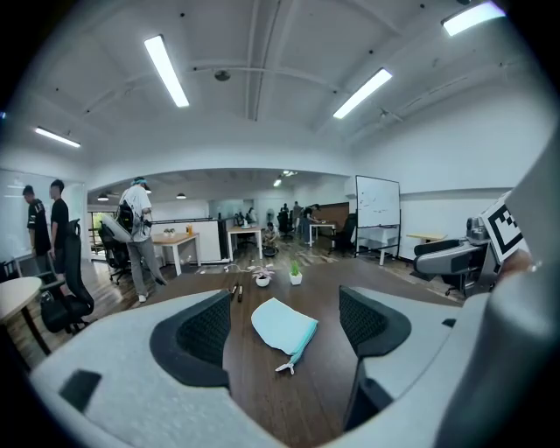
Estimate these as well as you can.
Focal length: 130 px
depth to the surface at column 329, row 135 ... 3.2 m
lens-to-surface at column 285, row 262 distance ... 2.8 m
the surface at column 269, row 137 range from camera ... 2.8 m
